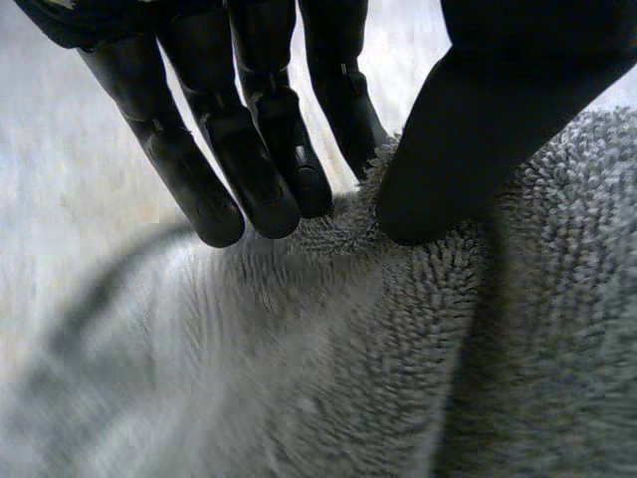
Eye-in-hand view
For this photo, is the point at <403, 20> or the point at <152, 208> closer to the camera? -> the point at <152, 208>
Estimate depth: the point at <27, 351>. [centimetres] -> 49.2 cm
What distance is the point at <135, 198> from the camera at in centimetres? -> 59.3 cm
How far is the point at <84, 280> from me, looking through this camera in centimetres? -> 53.3 cm
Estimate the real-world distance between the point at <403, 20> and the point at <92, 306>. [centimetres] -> 75.9 cm
